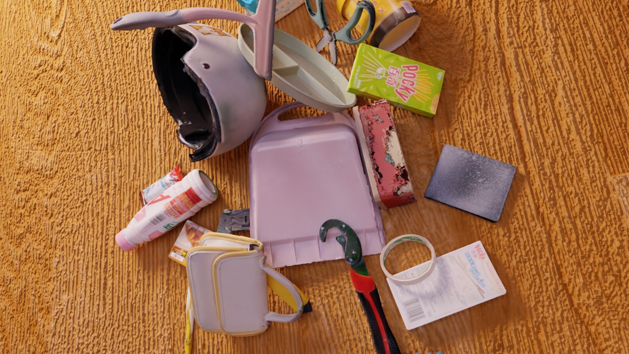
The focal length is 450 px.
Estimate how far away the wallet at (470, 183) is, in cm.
72.9
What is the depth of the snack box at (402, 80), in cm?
77.2
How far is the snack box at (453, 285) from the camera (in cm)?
69.1
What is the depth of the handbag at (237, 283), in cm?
70.7
